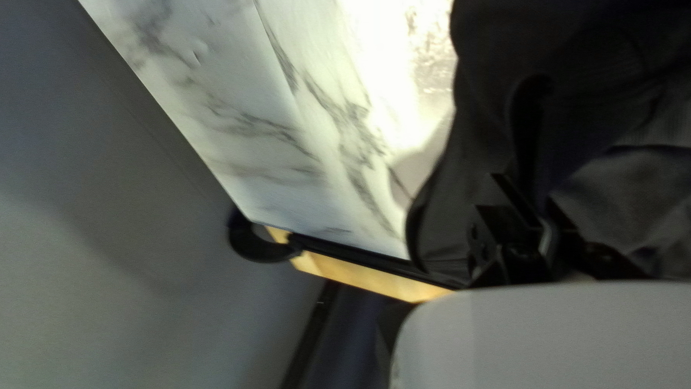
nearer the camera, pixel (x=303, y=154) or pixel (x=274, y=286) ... pixel (x=303, y=154)
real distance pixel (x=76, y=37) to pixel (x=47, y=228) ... 15.7 centimeters
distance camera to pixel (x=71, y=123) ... 32.4 centimeters
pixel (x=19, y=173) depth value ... 29.8 centimeters
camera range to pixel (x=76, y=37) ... 30.8 centimeters
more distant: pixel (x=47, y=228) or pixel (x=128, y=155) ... pixel (x=128, y=155)
